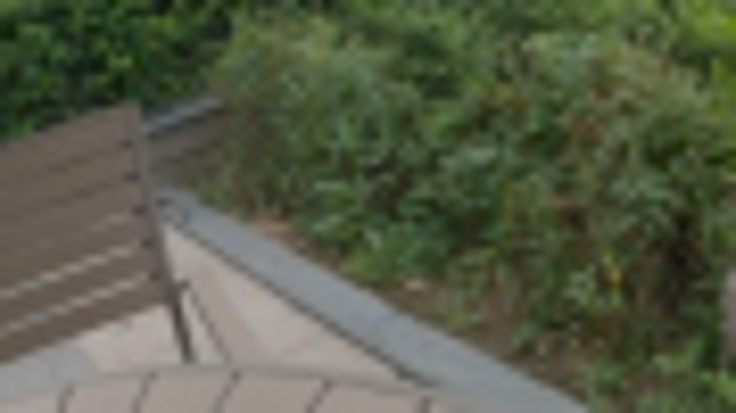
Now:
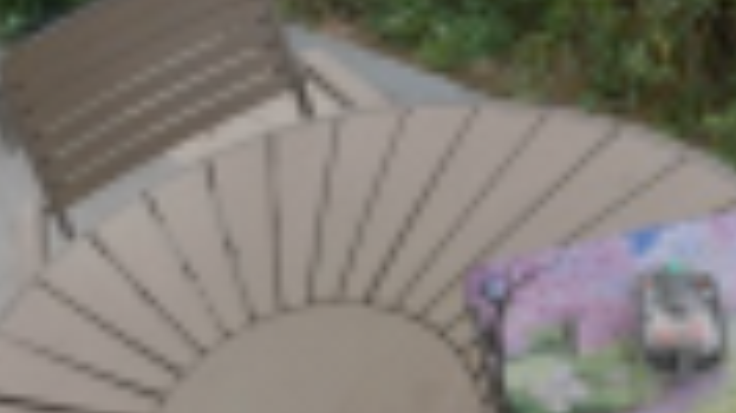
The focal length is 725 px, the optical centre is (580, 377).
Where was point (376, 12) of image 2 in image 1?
[309, 212]
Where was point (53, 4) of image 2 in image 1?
out of view
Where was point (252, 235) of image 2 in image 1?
out of view
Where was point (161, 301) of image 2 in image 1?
out of view
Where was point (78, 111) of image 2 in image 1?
out of view
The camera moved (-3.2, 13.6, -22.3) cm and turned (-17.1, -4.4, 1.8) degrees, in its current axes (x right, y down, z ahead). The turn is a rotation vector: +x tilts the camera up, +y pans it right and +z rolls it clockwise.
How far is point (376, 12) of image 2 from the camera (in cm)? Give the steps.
Same point in image 1: (309, 212)
Lens distortion: too large to triangulate
Estimated depth ≈ 232.8 cm
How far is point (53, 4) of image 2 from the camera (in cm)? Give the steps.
Same point in image 1: out of view, so can't triangulate
Estimated depth ≈ 231.8 cm
